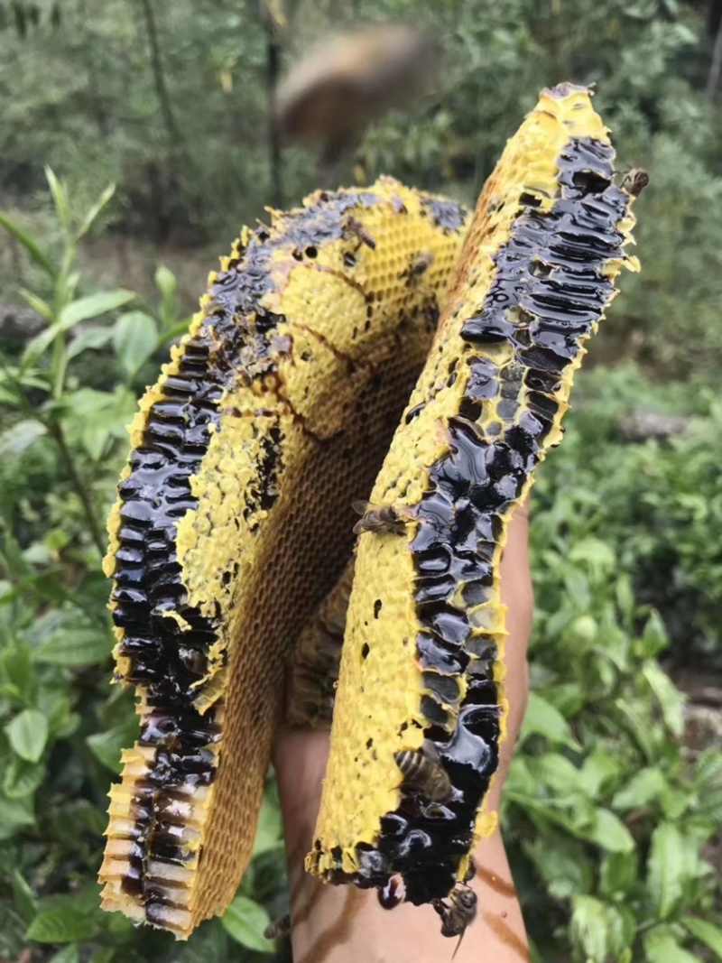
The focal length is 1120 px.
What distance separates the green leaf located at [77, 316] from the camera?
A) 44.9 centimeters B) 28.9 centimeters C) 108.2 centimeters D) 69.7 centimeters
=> D
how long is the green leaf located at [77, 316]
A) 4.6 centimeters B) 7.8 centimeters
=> B
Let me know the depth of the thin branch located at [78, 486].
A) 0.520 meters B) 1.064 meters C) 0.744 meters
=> C
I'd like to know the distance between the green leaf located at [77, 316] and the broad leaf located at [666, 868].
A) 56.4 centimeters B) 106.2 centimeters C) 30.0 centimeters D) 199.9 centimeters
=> A
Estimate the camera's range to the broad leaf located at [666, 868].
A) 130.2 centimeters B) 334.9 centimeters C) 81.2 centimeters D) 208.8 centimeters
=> C
